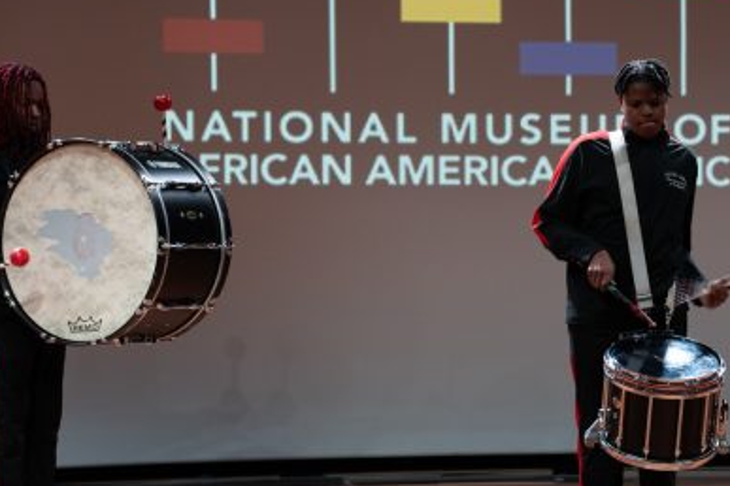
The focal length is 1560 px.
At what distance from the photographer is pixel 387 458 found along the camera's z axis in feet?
22.4

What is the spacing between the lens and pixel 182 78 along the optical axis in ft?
21.9

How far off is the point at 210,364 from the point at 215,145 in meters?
0.94

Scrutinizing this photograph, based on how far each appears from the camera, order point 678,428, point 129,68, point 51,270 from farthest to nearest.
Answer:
1. point 129,68
2. point 51,270
3. point 678,428

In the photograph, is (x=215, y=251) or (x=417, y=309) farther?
(x=417, y=309)

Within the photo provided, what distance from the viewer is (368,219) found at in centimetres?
680

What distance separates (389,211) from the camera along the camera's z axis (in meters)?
6.80

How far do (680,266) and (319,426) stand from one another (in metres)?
2.81

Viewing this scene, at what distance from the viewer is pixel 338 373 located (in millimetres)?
6840

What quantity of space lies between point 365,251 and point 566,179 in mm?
2505

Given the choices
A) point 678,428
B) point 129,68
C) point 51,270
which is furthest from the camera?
point 129,68

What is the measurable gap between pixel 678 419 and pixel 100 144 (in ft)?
6.15

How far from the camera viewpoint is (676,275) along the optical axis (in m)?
4.34

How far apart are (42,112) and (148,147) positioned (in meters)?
0.46

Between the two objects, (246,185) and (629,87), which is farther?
(246,185)

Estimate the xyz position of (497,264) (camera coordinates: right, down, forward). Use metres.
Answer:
(0.58, 0.10, 6.86)

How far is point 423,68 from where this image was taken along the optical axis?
22.1 ft

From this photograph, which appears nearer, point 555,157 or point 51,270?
point 51,270

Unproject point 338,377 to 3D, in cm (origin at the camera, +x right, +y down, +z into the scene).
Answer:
(-11, 59, 684)

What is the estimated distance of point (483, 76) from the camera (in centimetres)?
676

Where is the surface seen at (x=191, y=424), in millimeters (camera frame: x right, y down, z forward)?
(-740, 780, 6804)

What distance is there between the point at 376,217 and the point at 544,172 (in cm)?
76

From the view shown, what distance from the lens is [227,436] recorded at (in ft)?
22.4
